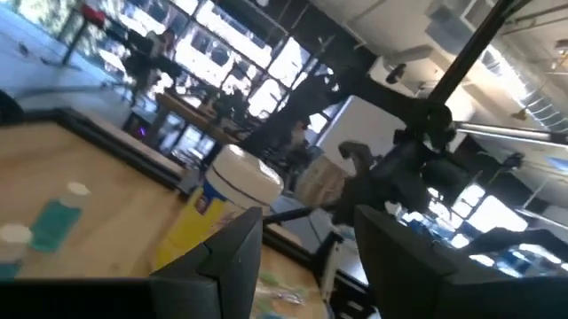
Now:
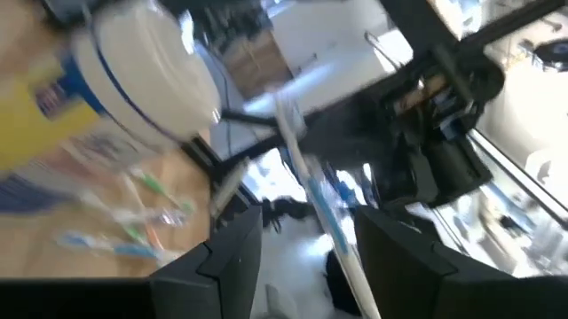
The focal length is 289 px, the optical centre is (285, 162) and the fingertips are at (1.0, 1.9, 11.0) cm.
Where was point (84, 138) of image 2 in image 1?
[220, 219]
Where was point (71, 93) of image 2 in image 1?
[210, 197]
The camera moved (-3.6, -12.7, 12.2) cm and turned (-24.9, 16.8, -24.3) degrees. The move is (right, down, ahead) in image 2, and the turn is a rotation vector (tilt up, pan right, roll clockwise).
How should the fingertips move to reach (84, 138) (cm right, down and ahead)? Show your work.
Same point in image 1: (220, 219)
Lens distortion: small
Without the rotation = (220, 219) rotated by (24.9, -16.8, 24.3) degrees = (127, 35)
Shift in y = 35 - 138 = -103 px
Pixels from centre = 35 - 162 = -127 px
Depth = (focal length * move down - pixels from centre * move ahead) / shift = (289 * (-12.7) - (-127) * 12.2) / (-103) = (-3670.3 - (-1549.4)) / (-103) = -2120.9 / (-103) = 20.6 cm
Right of the camera ≈ -14.5 cm
Down from the camera ≈ -1.7 cm
Offset = (right, down, depth) - fingertips = (-14.5, -1.7, 20.6) - (1.0, 1.9, 11.0) = (-15.5, -3.6, 9.6) cm
Between the fingers? no
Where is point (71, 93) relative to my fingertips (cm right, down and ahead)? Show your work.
Same point in image 1: (210, 197)
Lens distortion: small
Without the rotation = (210, 197) rotated by (24.9, -16.8, 24.3) degrees = (121, 3)
Shift in y = 3 - 93 = -90 px
Pixels from centre = 3 - 162 = -159 px
Depth = (focal length * move down - pixels from centre * move ahead) / shift = (289 * (-12.7) - (-159) * 12.2) / (-90) = (-3670.3 - (-1939.8)) / (-90) = -1730.5 / (-90) = 19.2 cm
Right of the camera ≈ -14.5 cm
Down from the camera ≈ -4.7 cm
Offset = (right, down, depth) - fingertips = (-14.5, -4.7, 19.2) - (1.0, 1.9, 11.0) = (-15.5, -6.6, 8.2) cm
Between the fingers? no
